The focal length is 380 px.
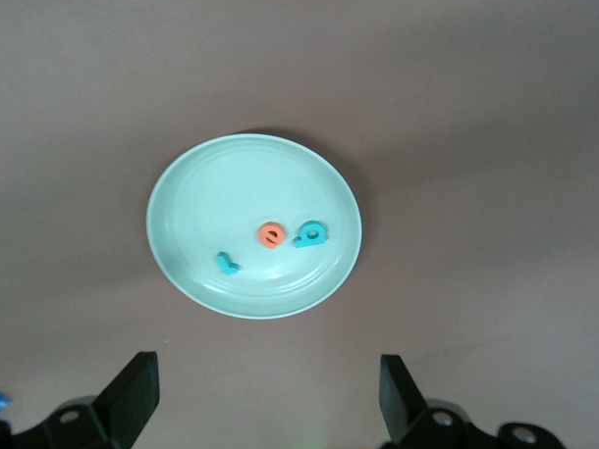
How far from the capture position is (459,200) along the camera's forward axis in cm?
36.3

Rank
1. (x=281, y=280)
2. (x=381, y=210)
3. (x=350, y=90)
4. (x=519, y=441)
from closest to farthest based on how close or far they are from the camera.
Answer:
1. (x=519, y=441)
2. (x=350, y=90)
3. (x=381, y=210)
4. (x=281, y=280)

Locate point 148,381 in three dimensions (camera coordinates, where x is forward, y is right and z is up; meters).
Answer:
(0.141, -0.056, -0.059)

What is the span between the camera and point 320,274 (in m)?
0.390

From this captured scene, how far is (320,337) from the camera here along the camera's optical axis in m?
0.450

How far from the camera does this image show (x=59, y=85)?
1.018 ft

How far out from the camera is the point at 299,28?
291mm

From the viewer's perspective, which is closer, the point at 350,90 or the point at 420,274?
the point at 350,90

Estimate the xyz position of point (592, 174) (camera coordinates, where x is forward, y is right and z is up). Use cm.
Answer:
(35.1, 27.2, 4.6)

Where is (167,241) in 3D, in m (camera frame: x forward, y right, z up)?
(0.368, -0.128, -0.017)

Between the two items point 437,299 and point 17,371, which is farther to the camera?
point 17,371

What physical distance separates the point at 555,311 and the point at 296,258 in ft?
1.003

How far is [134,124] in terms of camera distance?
326 mm

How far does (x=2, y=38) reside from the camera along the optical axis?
0.294 metres

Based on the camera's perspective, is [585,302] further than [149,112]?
Yes

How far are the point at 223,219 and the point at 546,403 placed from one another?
1.636 ft

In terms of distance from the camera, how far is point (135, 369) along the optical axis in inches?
5.20

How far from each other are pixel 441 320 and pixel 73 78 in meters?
0.437

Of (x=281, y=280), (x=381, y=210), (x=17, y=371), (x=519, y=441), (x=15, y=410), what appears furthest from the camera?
(x=15, y=410)

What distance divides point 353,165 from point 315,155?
4.7 cm

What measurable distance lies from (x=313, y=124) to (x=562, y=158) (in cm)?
22.8

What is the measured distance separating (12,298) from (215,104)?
327 millimetres

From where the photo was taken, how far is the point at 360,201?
0.363 m
